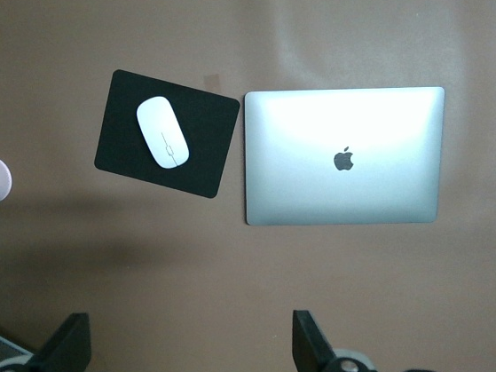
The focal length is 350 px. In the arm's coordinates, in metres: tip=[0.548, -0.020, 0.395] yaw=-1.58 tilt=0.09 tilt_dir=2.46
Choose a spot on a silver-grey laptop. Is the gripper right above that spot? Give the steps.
Silver-grey laptop: pixel (337, 156)
Going straight down, the gripper lands at: (222, 188)
Gap right in the picture ~ 0.182 m
Gap up in the picture ~ 0.048 m
Picture right, in the arm's axes = (cos(yaw), sin(yaw)) = (cos(-1.58), sin(-1.58)) = (-0.009, -1.000)
Picture up, in the arm's axes = (-sin(yaw), cos(yaw)) = (1.000, -0.009)
Move = gap right * picture right + gap up * picture up = 0.182 * (-0.009, -1.000) + 0.048 * (1.000, -0.009) = (0.046, -0.182) m
New position = tip + move = (0.548, -0.020) + (0.046, -0.182) = (0.594, -0.202) m
Length of the move = sqrt(0.046**2 + (-0.182)**2) = 0.188 m
Lined up (within 0.02 m)? 0.188 >= 0.02, so no
